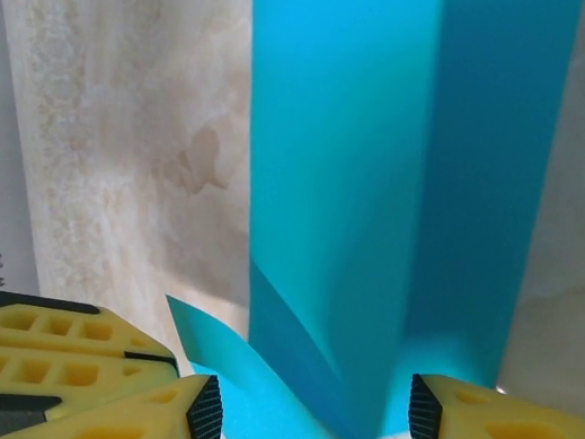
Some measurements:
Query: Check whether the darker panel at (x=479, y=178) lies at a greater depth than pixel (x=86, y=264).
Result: No
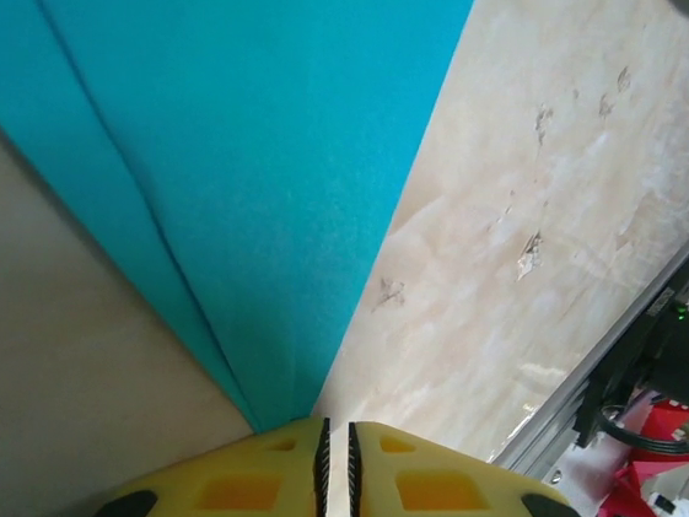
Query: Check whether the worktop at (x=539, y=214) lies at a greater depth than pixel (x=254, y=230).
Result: Yes
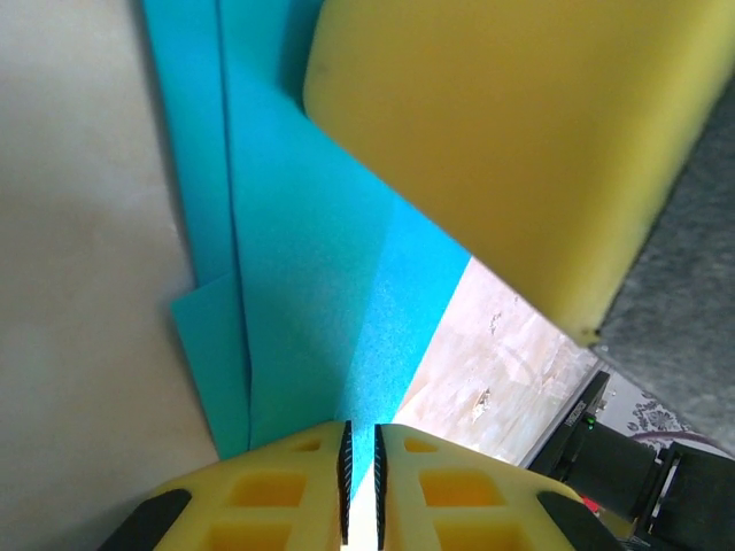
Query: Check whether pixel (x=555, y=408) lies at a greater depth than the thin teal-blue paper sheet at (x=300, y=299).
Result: Yes
